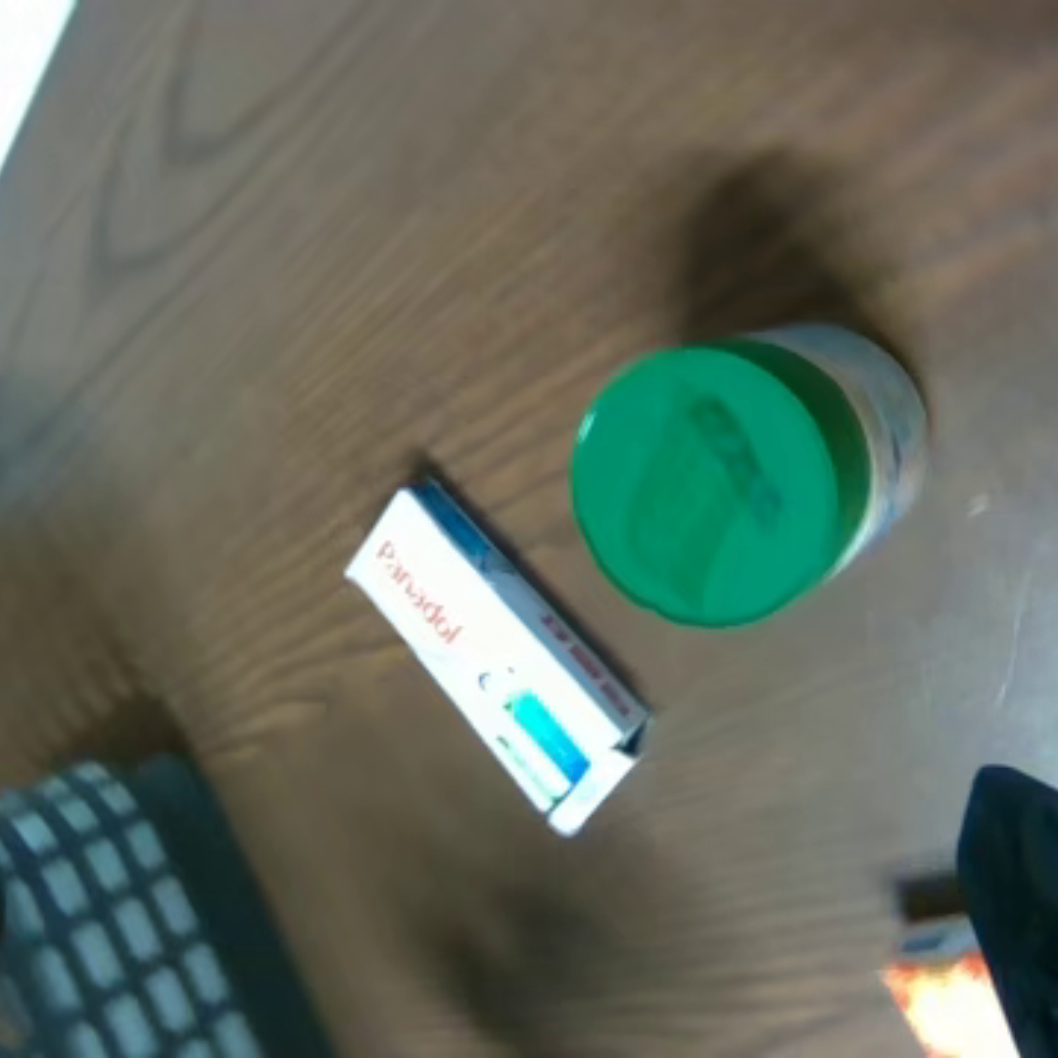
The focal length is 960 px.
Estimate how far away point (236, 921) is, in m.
0.497
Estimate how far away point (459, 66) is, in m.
0.329
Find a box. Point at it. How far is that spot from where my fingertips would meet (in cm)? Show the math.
Where the fingertips would meet: pixel (456, 875), depth ≈ 9.5 cm
Box: pixel (556, 715), depth ≈ 33.0 cm
Ahead = object depth - fingertip depth = 33.0 - 9.5 = 23.5 cm
Right of the fingertips ≈ 3.4 cm
Down from the fingertips ≈ 3.1 cm
Straight-line distance = √(ahead² + right² + down²) = √(23.5² + 3.4² + 3.1²) = 23.9 cm
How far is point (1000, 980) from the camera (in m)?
0.086
